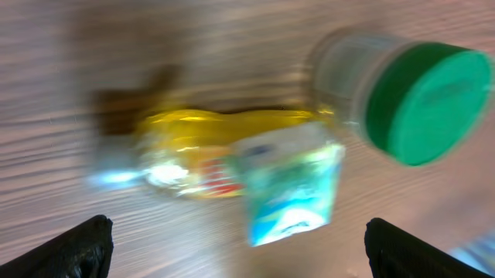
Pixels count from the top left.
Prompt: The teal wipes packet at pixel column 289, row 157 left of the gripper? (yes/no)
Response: no

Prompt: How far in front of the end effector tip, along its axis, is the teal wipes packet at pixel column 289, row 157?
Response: approx. 4.6 centimetres

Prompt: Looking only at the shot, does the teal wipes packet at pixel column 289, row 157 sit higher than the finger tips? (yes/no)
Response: yes

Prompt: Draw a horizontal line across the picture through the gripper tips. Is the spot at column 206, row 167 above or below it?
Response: above

